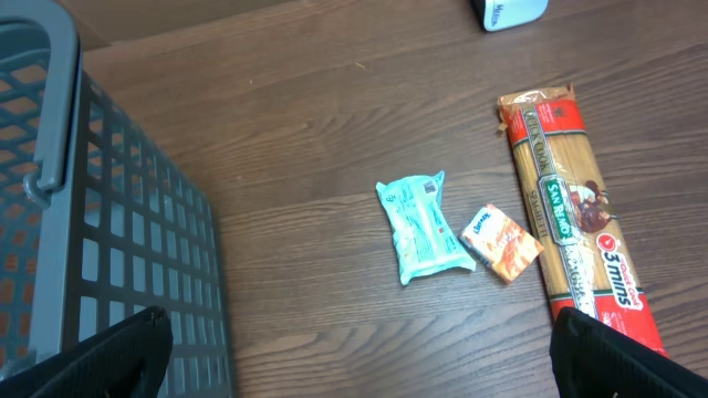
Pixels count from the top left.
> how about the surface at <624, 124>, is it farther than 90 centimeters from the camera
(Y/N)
N
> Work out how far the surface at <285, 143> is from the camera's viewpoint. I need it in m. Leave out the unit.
0.509
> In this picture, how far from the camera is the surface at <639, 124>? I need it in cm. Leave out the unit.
43.6
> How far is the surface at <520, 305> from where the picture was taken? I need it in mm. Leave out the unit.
384
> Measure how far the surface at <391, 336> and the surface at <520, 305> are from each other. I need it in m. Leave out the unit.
0.143
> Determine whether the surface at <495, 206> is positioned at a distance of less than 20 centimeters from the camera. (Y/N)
N
